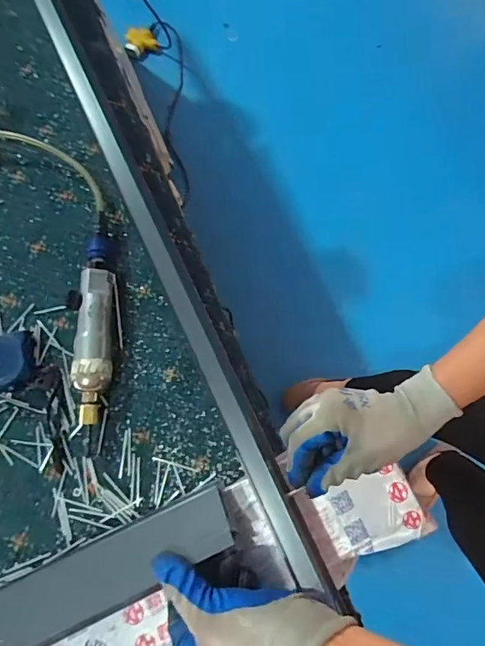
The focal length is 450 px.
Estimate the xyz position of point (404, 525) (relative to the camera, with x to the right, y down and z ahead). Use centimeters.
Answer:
(16.0, 19.9, 42.5)

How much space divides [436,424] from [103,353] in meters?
0.363

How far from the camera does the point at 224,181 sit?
1.535 meters

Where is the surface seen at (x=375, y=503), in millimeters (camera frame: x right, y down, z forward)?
(136, 183, 444)

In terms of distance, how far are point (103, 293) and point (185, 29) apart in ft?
4.647

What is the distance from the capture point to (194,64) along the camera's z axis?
1.514 meters

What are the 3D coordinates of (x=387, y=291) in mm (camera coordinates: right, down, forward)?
(580, -122, 1739)

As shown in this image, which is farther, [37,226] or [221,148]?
[221,148]

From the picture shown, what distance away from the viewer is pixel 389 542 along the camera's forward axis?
0.426 metres

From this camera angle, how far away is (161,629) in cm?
43.7

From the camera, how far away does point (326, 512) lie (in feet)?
1.440

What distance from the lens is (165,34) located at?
152.5 centimetres

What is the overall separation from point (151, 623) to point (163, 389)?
233 mm

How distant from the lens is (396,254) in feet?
5.539

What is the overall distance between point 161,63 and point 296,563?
158.4 centimetres

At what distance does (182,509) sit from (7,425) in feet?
0.813

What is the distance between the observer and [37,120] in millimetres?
665

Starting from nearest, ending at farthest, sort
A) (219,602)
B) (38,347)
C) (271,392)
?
(219,602), (38,347), (271,392)

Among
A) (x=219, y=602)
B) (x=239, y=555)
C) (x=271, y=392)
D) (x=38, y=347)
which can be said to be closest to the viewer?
(x=219, y=602)

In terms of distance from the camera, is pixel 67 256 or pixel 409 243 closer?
pixel 67 256

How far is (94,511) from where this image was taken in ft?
1.706

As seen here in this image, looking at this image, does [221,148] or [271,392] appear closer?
[271,392]

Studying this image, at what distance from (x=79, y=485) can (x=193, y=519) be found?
169mm
